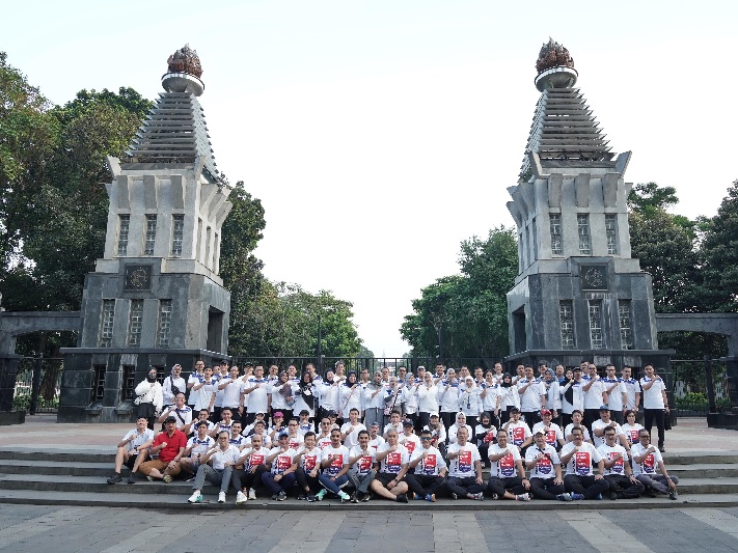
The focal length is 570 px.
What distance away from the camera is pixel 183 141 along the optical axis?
25.6m

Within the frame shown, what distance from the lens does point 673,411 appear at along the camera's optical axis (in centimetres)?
2193

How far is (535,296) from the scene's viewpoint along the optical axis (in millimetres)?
22640

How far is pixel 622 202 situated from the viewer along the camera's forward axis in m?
23.5

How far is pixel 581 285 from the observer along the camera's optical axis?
22.5 meters

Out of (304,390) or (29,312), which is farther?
(29,312)

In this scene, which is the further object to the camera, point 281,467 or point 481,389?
point 481,389

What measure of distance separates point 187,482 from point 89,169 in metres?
26.5

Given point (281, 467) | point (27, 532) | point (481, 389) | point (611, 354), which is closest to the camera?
point (27, 532)

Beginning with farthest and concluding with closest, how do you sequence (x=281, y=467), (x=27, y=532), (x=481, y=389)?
(x=481, y=389), (x=281, y=467), (x=27, y=532)

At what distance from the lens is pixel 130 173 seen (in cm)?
2483

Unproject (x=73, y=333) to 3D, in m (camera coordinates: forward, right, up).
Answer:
(34.54, -17.81, -3.44)

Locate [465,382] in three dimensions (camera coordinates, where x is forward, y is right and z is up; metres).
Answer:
(13.36, 2.29, -2.50)

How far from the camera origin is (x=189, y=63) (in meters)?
27.4

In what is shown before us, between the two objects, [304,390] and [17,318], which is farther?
[17,318]

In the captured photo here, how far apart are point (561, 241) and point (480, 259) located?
20.5m

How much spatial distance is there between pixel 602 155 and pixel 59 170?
1152 inches

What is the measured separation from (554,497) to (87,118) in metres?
32.6

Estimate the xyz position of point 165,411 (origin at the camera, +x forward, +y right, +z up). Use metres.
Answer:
(13.03, -4.63, -3.08)

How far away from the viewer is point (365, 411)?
13800 mm

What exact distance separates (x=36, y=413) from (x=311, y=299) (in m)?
36.1

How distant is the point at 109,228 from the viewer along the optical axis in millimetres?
24456

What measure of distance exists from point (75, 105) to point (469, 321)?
30993 millimetres
